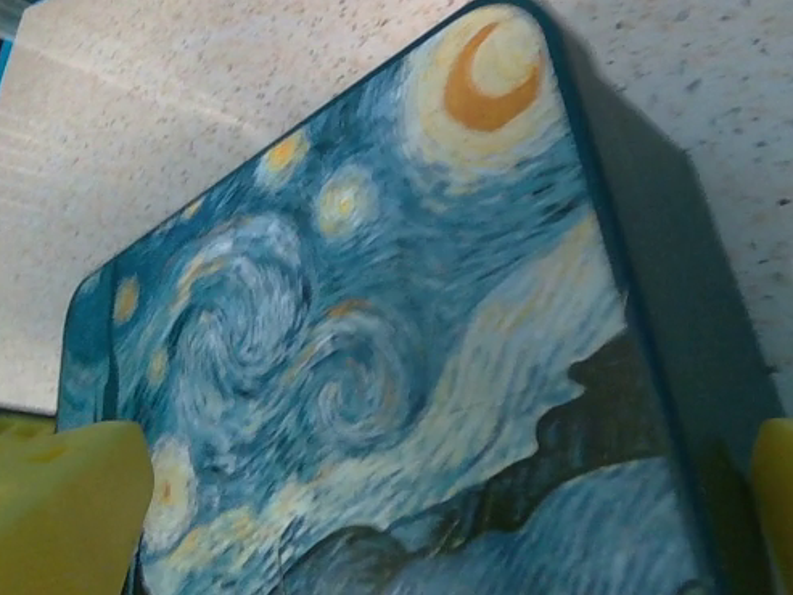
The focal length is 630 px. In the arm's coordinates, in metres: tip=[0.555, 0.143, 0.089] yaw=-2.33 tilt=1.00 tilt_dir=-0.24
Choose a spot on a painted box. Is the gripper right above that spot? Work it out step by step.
Painted box: at (388, 356)
Going straight down, the gripper lands at: (447, 452)
Gap right in the picture ~ -0.011 m
Gap up in the picture ~ 0.014 m
Picture right, in the arm's axes = (cos(yaw), sin(yaw)) = (cos(-2.33), sin(-2.33)) = (-0.688, -0.725)
Picture up, in the arm's axes = (-sin(yaw), cos(yaw)) = (0.725, -0.688)
Move = gap right * picture right + gap up * picture up = -0.011 * (-0.688, -0.725) + 0.014 * (0.725, -0.688) = (0.018, -0.002) m
Goal = tip + move = (0.555, 0.143) + (0.018, -0.002) = (0.573, 0.141) m
Length of the move = sqrt(0.018**2 + (-0.002)**2) = 0.018 m
Lined up (within 0.02 m)? 0.018 < 0.02, so yes
